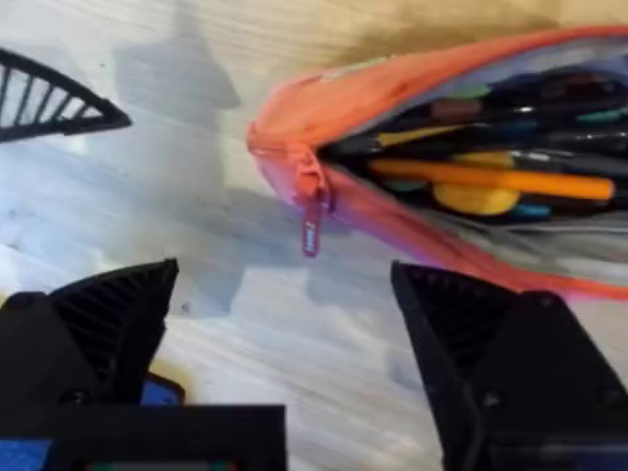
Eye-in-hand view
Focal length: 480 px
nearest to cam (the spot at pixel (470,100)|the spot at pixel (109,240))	spot at pixel (470,100)
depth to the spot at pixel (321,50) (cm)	27.6
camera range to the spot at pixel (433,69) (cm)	18.7
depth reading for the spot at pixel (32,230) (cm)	34.7
